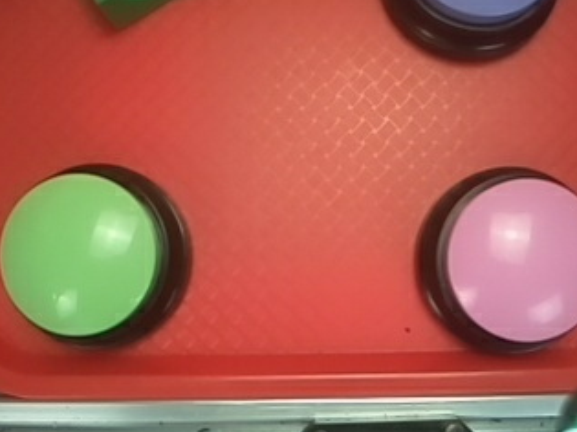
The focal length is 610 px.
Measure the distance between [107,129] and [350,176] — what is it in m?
0.12

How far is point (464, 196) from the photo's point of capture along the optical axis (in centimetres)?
26.5

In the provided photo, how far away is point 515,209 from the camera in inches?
9.90

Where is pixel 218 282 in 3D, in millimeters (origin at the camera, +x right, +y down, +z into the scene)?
(-34, 32, 290)

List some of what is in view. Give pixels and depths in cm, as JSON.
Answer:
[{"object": "red tray", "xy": [328, 345], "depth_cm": 28.5}, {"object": "green button", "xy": [81, 255], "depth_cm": 26.0}]

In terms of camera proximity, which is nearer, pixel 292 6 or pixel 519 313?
pixel 519 313

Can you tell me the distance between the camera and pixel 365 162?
293 mm

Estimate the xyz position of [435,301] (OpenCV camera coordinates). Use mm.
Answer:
(67, 39, 273)

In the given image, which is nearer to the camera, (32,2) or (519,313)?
(519,313)

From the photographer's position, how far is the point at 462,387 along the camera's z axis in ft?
0.88

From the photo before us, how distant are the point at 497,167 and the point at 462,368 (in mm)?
98

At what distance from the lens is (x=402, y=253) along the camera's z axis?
0.29 m

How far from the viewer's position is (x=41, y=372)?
0.28 metres

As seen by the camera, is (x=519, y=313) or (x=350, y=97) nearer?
(x=519, y=313)

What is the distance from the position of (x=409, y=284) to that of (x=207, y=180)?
0.357 feet

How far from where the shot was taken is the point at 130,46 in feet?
1.01

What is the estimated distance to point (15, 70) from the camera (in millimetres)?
309

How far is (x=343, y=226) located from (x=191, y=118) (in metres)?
0.09
